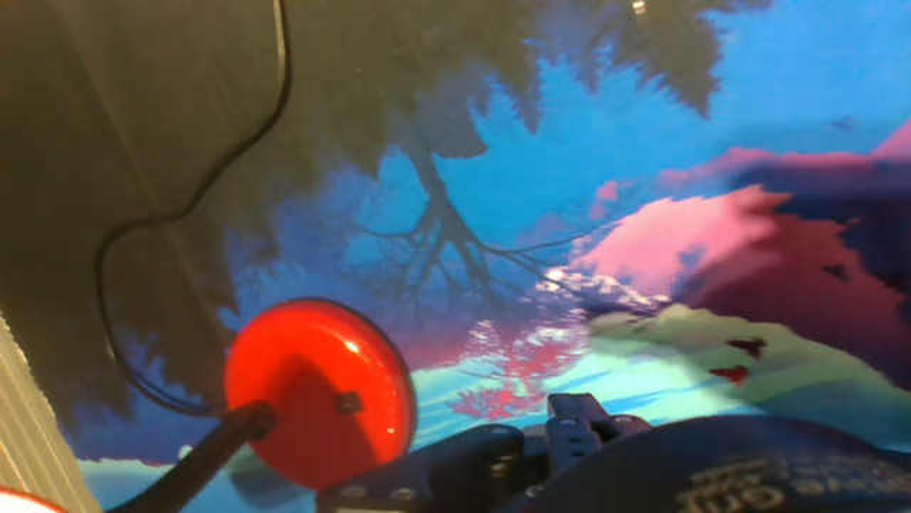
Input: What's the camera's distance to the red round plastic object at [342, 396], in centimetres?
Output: It's roughly 42.9 cm from the lens.
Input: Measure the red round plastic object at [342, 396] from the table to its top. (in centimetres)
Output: It stands 2.6 cm high.
